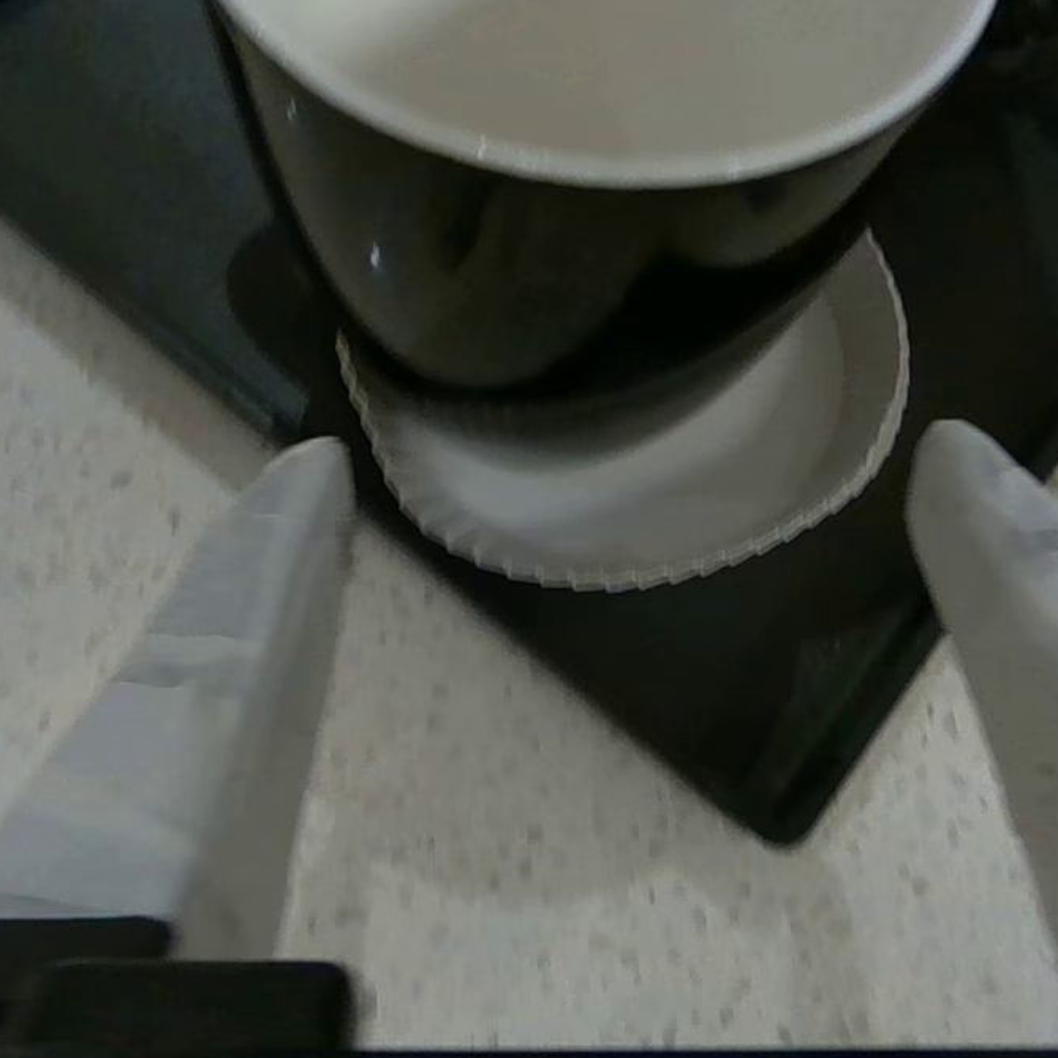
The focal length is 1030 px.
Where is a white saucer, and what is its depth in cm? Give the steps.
Pixel: (625, 494)
Endpoints: (390, 485), (906, 384)
Size in pixels = sqrt((906 - 390)**2 + (485 - 384)**2) = 526 px
True size ~ 9.5 cm
Distance from the camera = focal length * true size / size in pixels = 1030 * 9.5 / 526 = 18.6 cm
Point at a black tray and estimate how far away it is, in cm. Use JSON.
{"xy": [27, 51], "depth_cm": 23.1}
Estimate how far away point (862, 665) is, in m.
0.186
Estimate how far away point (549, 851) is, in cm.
17.7
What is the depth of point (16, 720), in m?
0.182
